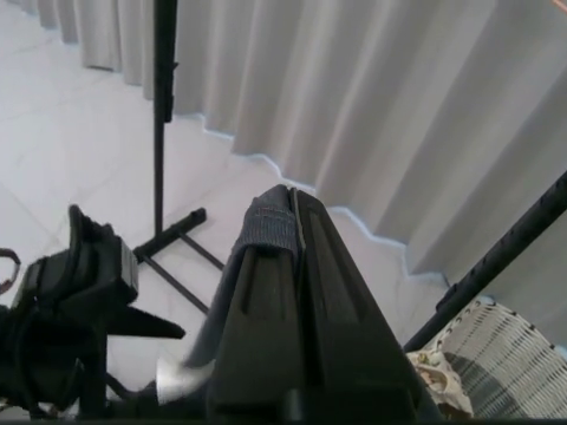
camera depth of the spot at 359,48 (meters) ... 1.15
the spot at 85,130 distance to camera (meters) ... 1.46
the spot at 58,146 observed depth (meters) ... 1.36
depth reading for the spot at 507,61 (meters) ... 0.95
